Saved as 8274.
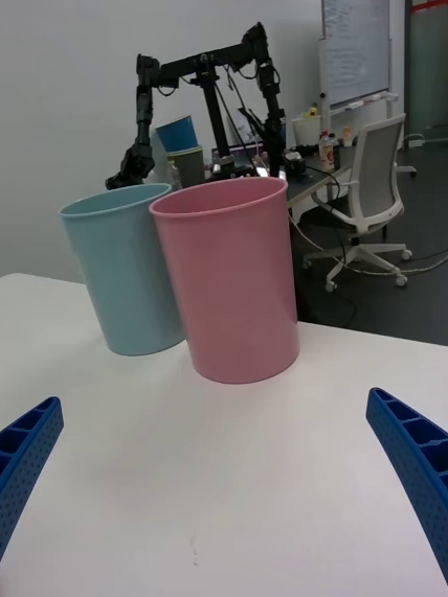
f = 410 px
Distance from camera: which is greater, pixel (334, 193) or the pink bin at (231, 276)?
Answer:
pixel (334, 193)
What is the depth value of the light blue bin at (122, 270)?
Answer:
0.55 m
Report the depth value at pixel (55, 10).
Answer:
1.59 m
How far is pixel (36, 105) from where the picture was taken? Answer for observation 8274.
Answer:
1.58 m
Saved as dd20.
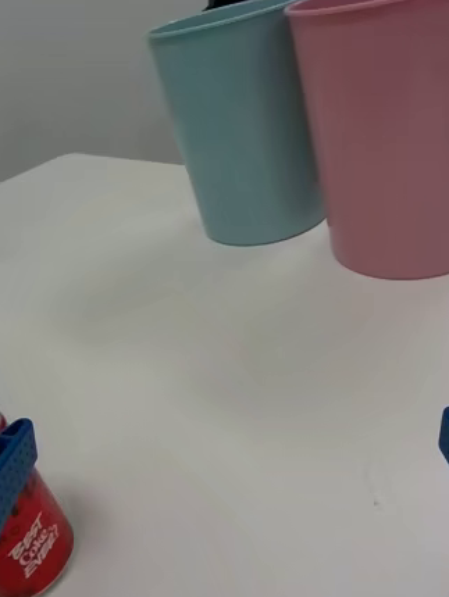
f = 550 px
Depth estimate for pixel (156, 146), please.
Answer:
1.87 m
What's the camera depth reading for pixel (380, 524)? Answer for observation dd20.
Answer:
0.28 m
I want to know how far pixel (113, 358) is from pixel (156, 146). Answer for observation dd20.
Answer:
1.52 m
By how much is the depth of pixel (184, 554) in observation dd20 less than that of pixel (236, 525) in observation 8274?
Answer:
0.05 m
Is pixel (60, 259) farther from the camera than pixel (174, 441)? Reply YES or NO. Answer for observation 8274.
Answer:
YES
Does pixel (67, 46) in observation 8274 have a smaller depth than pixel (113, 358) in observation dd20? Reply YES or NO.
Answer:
NO
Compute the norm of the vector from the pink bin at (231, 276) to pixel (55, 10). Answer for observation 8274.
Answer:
1.76 m
